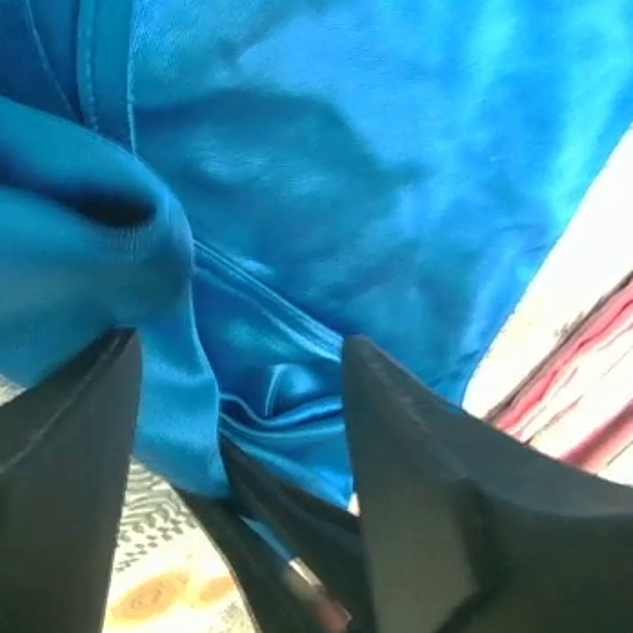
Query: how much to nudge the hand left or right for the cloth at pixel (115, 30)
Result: 0.9 inches left
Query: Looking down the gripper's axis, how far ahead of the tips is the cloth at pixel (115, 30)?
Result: 1.3 inches
